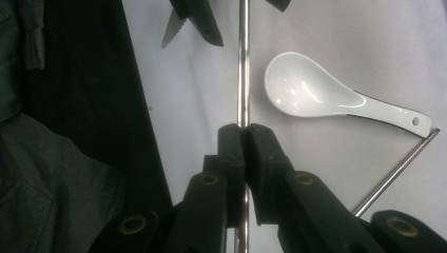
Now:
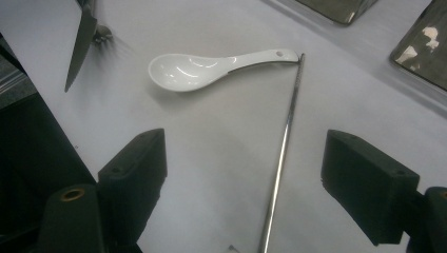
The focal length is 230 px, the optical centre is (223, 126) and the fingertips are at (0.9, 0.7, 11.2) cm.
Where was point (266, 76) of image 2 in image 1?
[379, 133]
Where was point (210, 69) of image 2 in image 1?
[328, 95]
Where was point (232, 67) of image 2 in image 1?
[354, 112]
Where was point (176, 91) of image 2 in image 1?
[278, 108]
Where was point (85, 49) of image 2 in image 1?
out of view
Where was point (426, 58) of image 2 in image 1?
out of view
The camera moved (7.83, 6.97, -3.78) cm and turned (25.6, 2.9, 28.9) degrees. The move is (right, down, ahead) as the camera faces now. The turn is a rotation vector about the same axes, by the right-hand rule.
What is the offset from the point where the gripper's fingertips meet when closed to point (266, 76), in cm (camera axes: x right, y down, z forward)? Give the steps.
In image 1: (379, 133)
Lens distortion: small
With the camera's turn undone = (379, 133) rotated by (-25.6, -2.9, -28.9) degrees = (378, 158)
Parallax in x = 378 − 266 = 112 px
Pixels from centre = 378 − 223 = 155 px
Depth = (focal length × move right − pixels from centre × move ahead) / parallax = (230 × 7.83 − 155 × (-3.78)) / 112 = (1800.9 − (-585.9)) / 112 = 2386.8 / 112 = 21.3 cm
Right of the camera = (x − centre x) × depth / focal length = (266 − 223) × 21.3 / 230 = 4.0 cm
Down from the camera = (y − centre y) × depth / focal length = (76 − 126) × 21.3 / 230 = -4.6 cm
Offset = (right, down, depth) − fingertips = (4.0, -4.6, 21.3) − (0.9, 0.7, 11.2) = (3.1, -5.3, 10.1) cm
Between the fingers? no
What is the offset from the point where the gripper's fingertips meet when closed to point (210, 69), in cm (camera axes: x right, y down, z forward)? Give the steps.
In image 1: (328, 95)
Lens distortion: small
With the camera's turn undone = (328, 95) rotated by (-25.6, -2.9, -28.9) degrees = (312, 151)
Parallax in x = 312 − 210 = 102 px
Pixels from centre = 312 − 223 = 89 px
Depth = (focal length × move right − pixels from centre × move ahead) / parallax = (230 × 7.83 − 89 × (-3.78)) / 102 = (1800.9 − (-336.42)) / 102 = 2137.32 / 102 = 21.0 cm
Right of the camera = (x − centre x) × depth / focal length = (210 − 223) × 21.0 / 230 = -1.2 cm
Down from the camera = (y − centre y) × depth / focal length = (69 − 126) × 21.0 / 230 = -5.2 cm
Offset = (right, down, depth) − fingertips = (-1.2, -5.2, 21.0) − (0.9, 0.7, 11.2) = (-2.1, -5.9, 9.8) cm
Between the fingers? no
